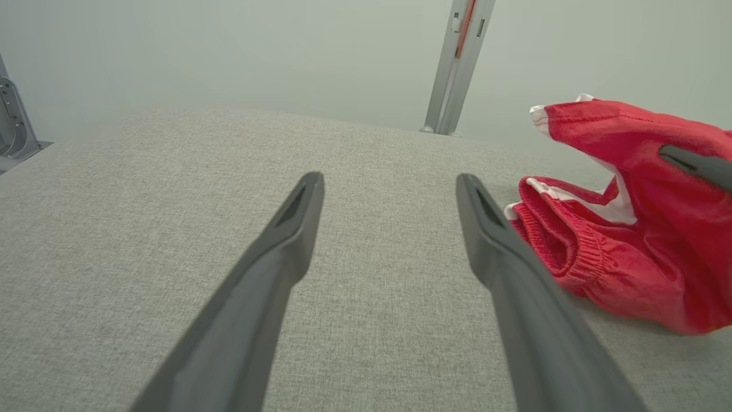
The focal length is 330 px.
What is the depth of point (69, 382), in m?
0.161
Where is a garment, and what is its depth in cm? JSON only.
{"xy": [654, 246], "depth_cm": 22.4}
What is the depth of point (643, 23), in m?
0.685
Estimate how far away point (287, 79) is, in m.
0.749
